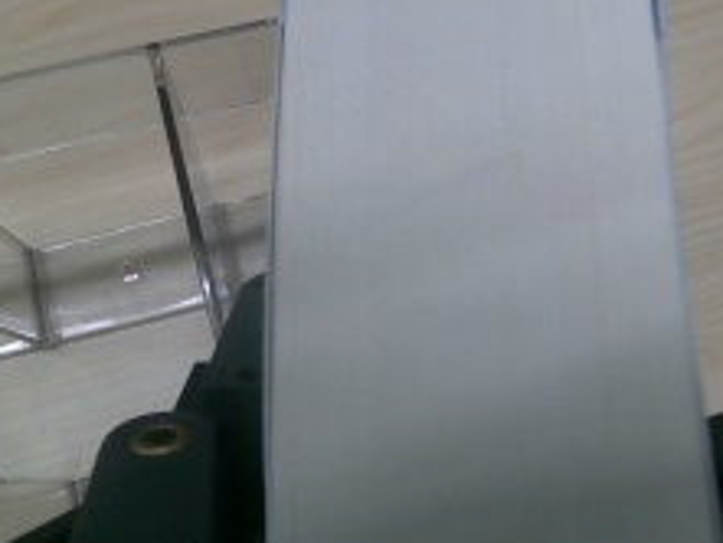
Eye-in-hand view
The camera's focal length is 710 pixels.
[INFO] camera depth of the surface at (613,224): 7.6 centimetres
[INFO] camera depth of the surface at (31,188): 30.5 centimetres
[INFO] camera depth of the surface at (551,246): 7.6 centimetres
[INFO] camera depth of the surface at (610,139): 7.9 centimetres
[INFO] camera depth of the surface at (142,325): 29.4 centimetres
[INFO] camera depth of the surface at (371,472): 6.9 centimetres
